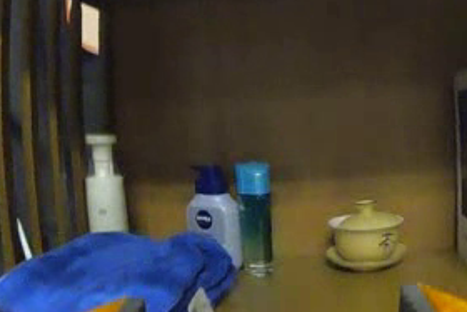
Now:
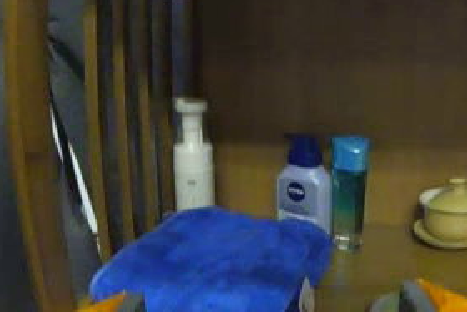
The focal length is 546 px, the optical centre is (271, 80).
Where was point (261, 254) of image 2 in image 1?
[152, 261]
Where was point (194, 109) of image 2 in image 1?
[103, 141]
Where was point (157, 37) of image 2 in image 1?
[69, 76]
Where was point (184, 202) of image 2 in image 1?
[95, 229]
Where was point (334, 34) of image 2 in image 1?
[237, 70]
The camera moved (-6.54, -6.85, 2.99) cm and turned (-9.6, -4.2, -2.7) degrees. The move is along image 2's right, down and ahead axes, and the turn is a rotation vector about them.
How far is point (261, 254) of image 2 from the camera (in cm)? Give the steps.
In image 1: (152, 261)
Lens distortion: too large to triangulate
Estimated depth ≈ 43.7 cm
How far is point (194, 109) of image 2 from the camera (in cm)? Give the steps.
In image 1: (103, 141)
Lens distortion: too large to triangulate
Estimated depth ≈ 59.0 cm
